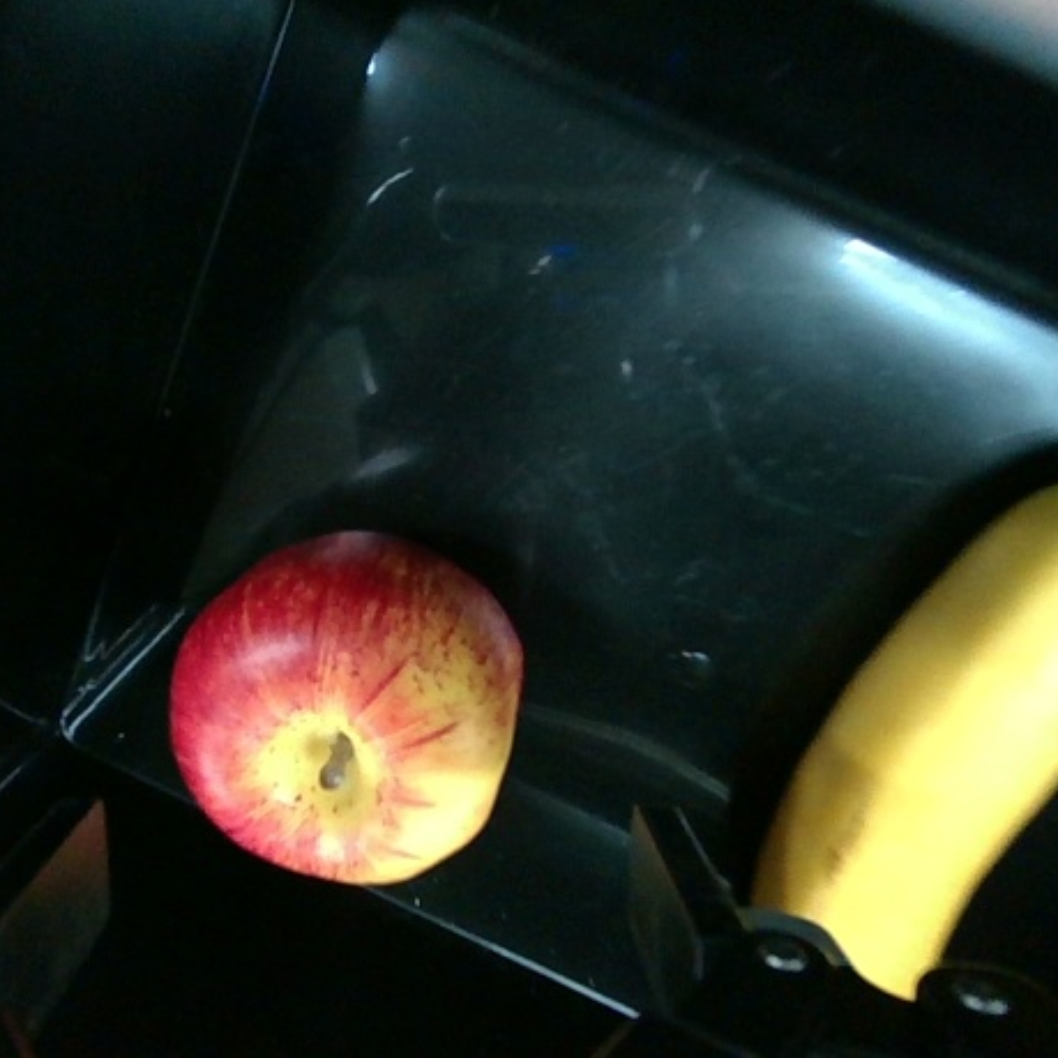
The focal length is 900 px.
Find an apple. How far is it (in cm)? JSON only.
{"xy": [349, 678], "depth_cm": 16.7}
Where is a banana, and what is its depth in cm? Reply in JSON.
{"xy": [1019, 660], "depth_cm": 17.2}
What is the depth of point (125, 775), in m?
0.265
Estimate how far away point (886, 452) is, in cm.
19.9
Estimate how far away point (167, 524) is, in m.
0.237
